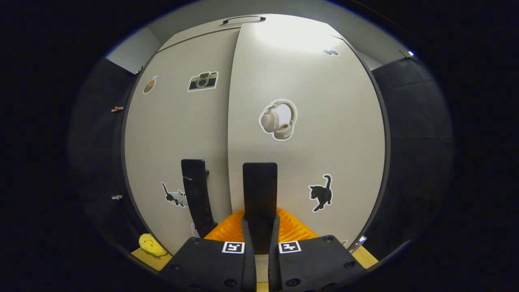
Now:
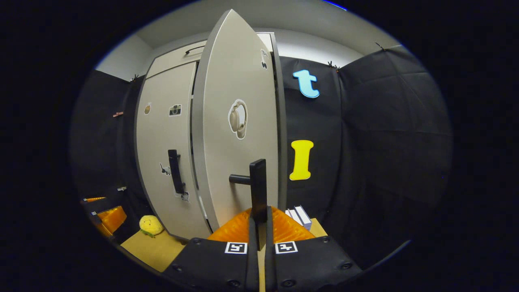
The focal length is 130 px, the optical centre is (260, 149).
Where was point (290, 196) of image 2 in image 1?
hidden
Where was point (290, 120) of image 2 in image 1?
hidden
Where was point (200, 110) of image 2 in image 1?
moved
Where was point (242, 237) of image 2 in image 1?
on the gripper
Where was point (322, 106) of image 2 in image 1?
hidden
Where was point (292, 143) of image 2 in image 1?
hidden
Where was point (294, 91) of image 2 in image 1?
hidden
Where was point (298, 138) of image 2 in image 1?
hidden
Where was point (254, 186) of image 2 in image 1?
on the gripper
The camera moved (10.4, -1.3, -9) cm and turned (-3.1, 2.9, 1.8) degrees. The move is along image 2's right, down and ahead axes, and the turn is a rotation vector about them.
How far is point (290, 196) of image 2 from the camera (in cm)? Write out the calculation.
Match in image 1: hidden, so can't triangulate
Depth ≈ 88.3 cm
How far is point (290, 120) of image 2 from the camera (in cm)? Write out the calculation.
Match in image 1: hidden, so can't triangulate
Depth ≈ 82.9 cm
